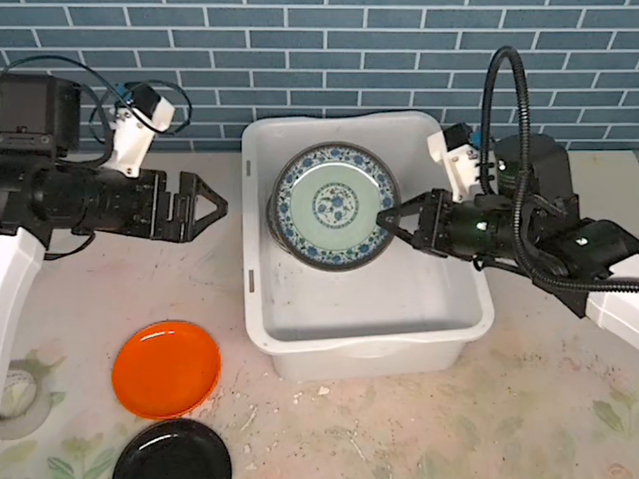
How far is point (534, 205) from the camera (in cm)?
61.1
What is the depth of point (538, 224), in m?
0.617
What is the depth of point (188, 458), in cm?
86.9
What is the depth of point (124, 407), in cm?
91.8
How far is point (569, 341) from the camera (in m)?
0.995
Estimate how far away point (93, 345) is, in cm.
98.9
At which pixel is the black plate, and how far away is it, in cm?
(173, 476), 85.6 cm
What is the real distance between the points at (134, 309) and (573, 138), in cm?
84.8
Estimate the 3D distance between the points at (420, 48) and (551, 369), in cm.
54.0
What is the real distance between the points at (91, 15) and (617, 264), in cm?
85.9
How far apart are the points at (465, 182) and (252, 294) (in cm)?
32.0
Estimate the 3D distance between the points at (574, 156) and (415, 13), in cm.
44.1
